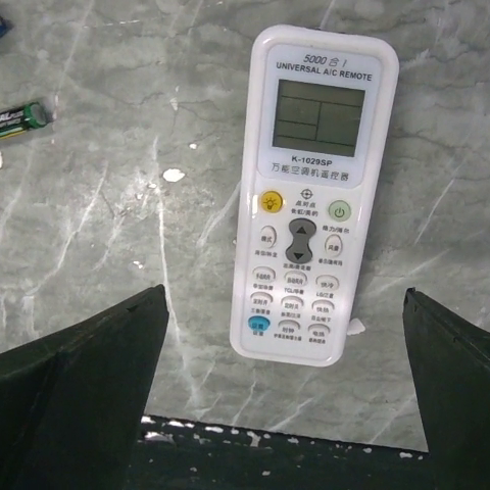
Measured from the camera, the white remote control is 5.7 inches away.
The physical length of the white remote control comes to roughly 5.1 inches.
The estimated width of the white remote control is 1.9 inches.
